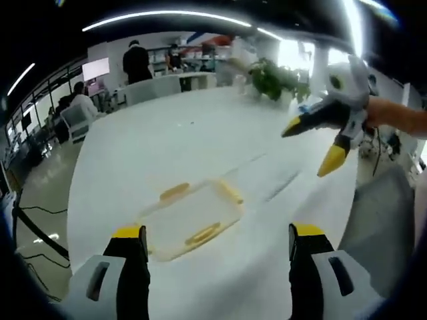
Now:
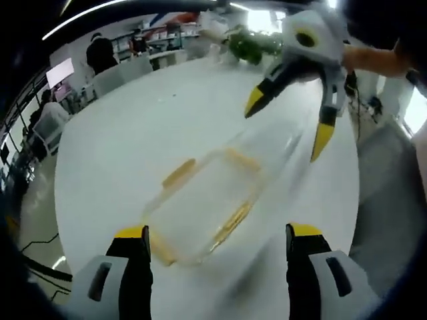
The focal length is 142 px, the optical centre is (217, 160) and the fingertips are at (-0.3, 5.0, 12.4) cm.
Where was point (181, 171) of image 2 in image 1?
[174, 191]
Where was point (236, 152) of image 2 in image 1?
[226, 184]
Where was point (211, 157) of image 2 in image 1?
[203, 185]
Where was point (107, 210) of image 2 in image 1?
[112, 206]
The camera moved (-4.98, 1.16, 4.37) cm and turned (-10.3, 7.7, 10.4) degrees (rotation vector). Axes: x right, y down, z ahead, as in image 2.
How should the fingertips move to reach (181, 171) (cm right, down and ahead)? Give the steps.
Match in image 1: (174, 191)
Lens distortion: small
Corrected for the turn = (174, 191) rotated by (10.3, -7.7, -10.4) degrees = (158, 175)
Parallax in x = 158 − 181 = -23 px
Pixels from centre = 158 − 217 = -59 px
Depth = (focal length × move right − pixels from centre × move ahead) ÷ parallax = (142 × (-4.98) − (-59) × 4.37) ÷ (-23) = (-707.16 − (-257.83)) ÷ (-23) = -449.33 ÷ (-23) = 19.5 cm
Right of the camera ≈ -5.1 cm
Down from the camera ≈ 1.6 cm
From the fingertips = (right, down, depth) − fingertips = (-5.1, 1.6, 19.5) − (-0.3, 5.0, 12.4) = (-4.8, -3.4, 7.1) cm
Is that point where the fingertips would close? no
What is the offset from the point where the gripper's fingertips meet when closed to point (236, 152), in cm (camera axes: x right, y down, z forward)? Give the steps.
Match in image 1: (226, 184)
Lens distortion: small
Corrected for the turn = (226, 184) rotated by (10.3, -7.7, -10.4) degrees = (209, 158)
Parallax in x = 209 − 236 = -27 px
Pixels from centre = 209 − 217 = -8 px
Depth = (focal length × move right − pixels from centre × move ahead) ÷ parallax = (142 × (-4.98) − (-8) × 4.37) ÷ (-27) = (-707.16 − (-34.96)) ÷ (-27) = -672.2 ÷ (-27) = 24.9 cm
Right of the camera = (x − centre x) × depth ÷ focal length = (236 − 217) × 24.9 ÷ 142 = 3.3 cm
Down from the camera = (y − centre y) × depth ÷ focal length = (152 − 160) × 24.9 ÷ 142 = -1.4 cm
From the fingertips = (right, down, depth) − fingertips = (3.3, -1.4, 24.9) − (-0.3, 5.0, 12.4) = (3.6, -6.4, 12.5) cm
Is that point where the fingertips would close? no
